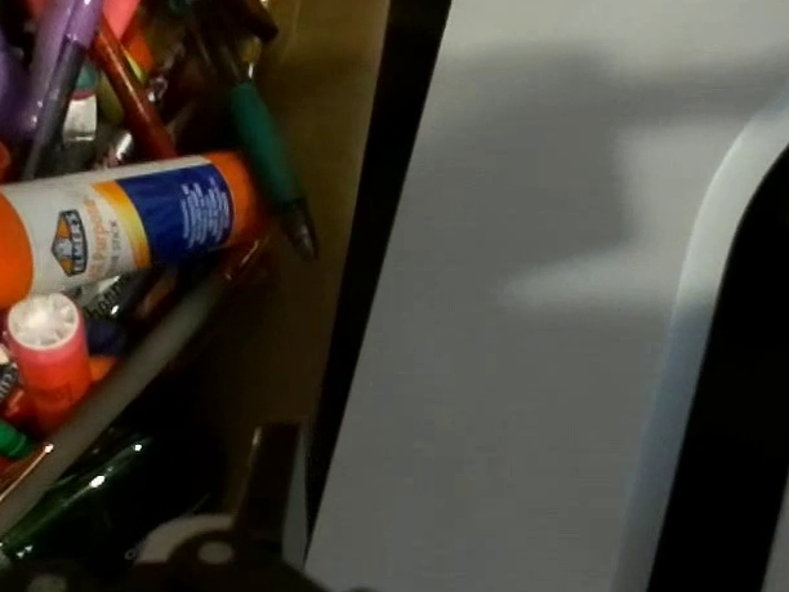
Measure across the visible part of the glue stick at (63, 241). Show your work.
Physical span ≈ 2.5 cm
Edge pixels: (50, 180), (74, 287)
Span in pixels = √((74 − 50)² + (287 − 180)²) = 110 px
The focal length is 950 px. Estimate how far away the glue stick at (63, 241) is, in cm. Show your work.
Depth = focal length × physical span / span in pixels = 950 × 2.5 / 110 = 21.6 cm
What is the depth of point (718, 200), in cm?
18.7
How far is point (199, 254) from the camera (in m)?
0.258
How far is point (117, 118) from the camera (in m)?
0.267
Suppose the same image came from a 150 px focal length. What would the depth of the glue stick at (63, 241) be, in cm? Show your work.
Depth = focal length × physical span / span in pixels = 150 × 2.5 / 110 = 3.4 cm
